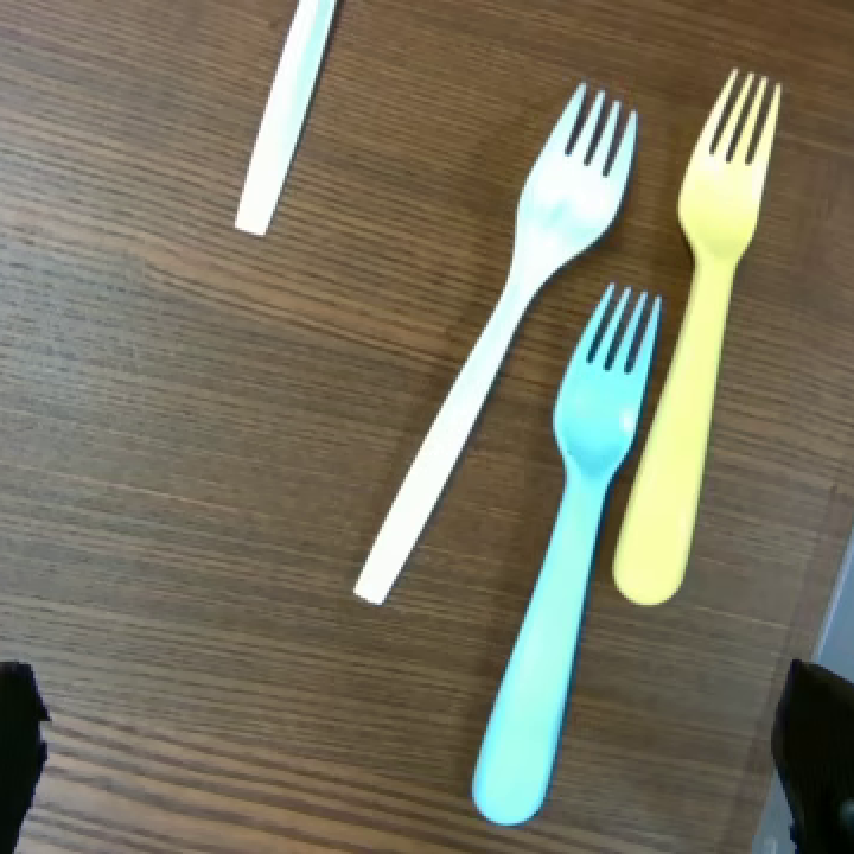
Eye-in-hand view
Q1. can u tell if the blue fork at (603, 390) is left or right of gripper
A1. Right for the blue fork at (603, 390).

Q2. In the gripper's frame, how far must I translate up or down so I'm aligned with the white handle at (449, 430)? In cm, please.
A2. For the arm to point straight at the white handle at (449, 430), its up/down shift in the end effector's frame is 2.8 centimetres down.

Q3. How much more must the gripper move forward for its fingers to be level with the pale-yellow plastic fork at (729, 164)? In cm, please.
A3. 17.5 centimetres along the approach axis.

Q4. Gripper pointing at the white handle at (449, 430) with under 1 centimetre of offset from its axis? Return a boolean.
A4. False

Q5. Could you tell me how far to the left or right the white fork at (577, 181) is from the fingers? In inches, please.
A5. It comes to 1.9 inches right.

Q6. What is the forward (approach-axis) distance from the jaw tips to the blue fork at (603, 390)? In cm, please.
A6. 14.0 centimetres in the pointing direction.

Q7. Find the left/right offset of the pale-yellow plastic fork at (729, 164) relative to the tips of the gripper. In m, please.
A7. For the pale-yellow plastic fork at (729, 164): 0.098 metres right.

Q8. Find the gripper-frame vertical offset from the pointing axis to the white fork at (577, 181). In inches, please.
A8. In the gripper frame, the vertical correction needed to align with the white fork at (577, 181) is 1.5 inches up.

